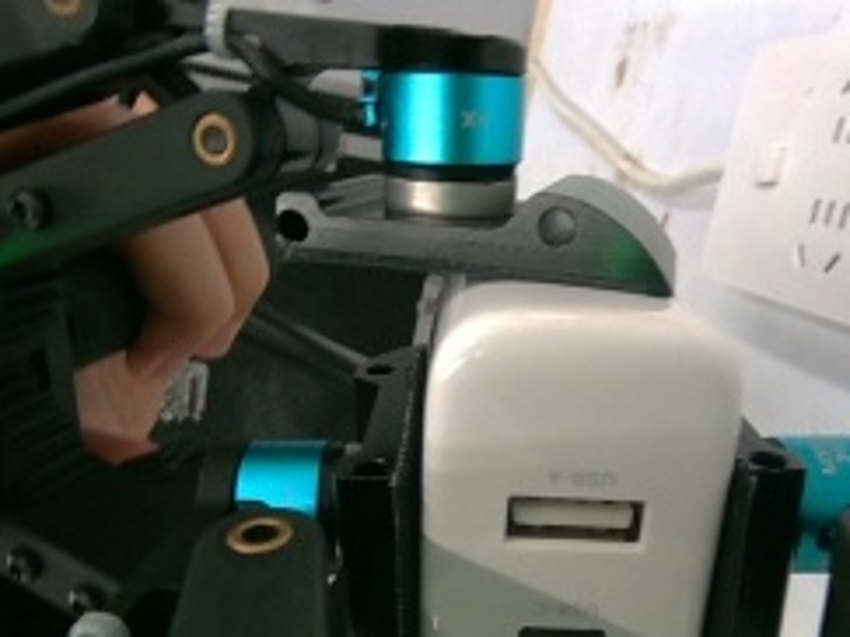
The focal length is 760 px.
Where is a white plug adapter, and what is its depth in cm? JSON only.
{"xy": [585, 390], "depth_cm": 5.2}
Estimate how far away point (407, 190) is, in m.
0.062
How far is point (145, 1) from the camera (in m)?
0.066
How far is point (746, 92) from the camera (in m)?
0.275
